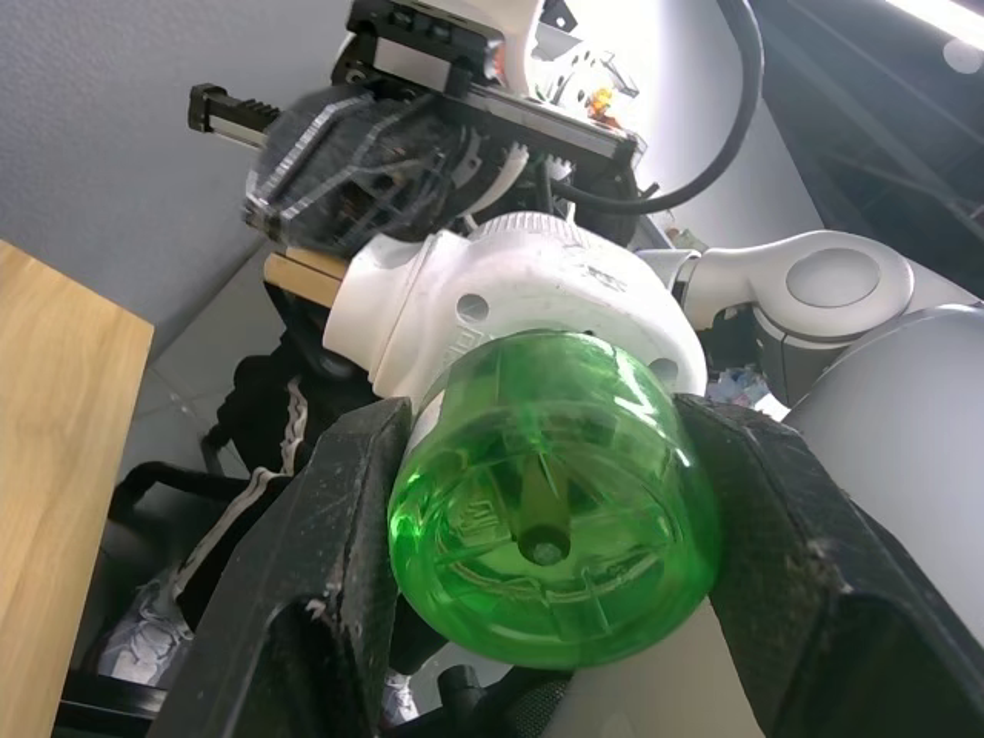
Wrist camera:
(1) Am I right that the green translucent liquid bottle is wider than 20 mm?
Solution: Yes.
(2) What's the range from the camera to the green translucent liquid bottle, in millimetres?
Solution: 75 mm.
